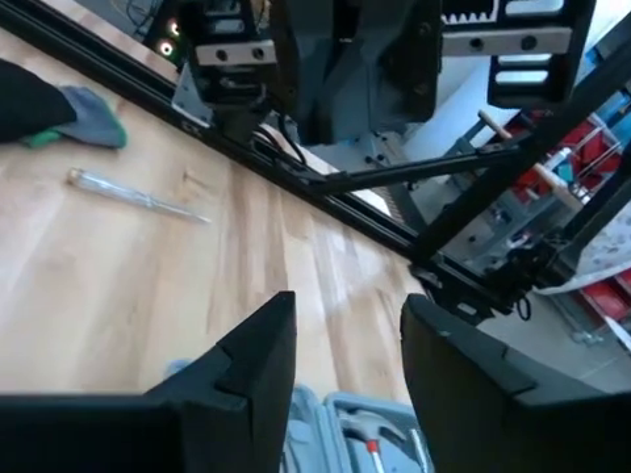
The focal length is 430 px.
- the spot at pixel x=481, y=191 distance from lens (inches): 25.6
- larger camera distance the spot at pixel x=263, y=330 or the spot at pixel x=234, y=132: spot at pixel x=234, y=132
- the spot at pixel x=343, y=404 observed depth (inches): 13.5
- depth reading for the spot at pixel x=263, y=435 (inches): 2.6
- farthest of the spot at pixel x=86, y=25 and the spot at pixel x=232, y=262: spot at pixel x=86, y=25
